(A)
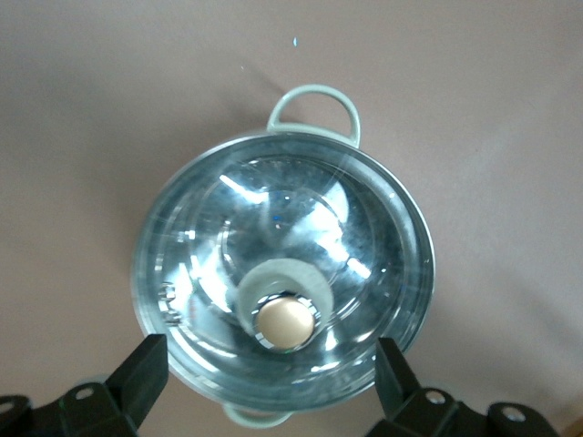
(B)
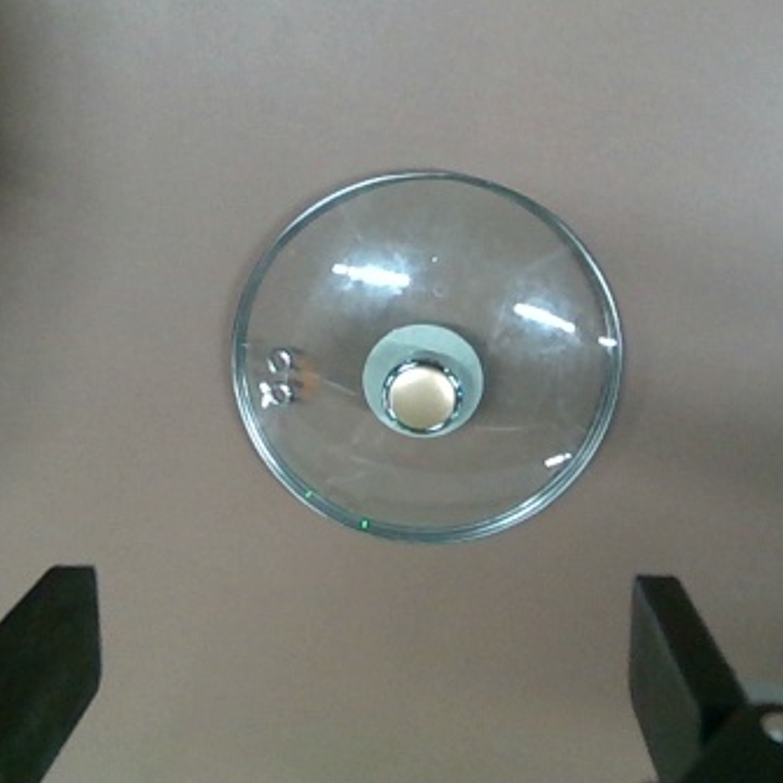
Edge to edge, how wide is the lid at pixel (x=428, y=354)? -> 9.5 in
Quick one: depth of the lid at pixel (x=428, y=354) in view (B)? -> 20.6 in
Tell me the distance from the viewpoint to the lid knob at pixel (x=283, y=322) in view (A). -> 8.6 in
